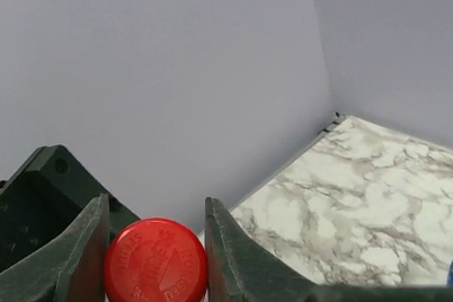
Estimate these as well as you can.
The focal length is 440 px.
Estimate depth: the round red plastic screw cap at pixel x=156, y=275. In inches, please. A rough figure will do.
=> Roughly 5 in.
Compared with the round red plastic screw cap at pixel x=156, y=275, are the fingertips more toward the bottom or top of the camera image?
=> Top.
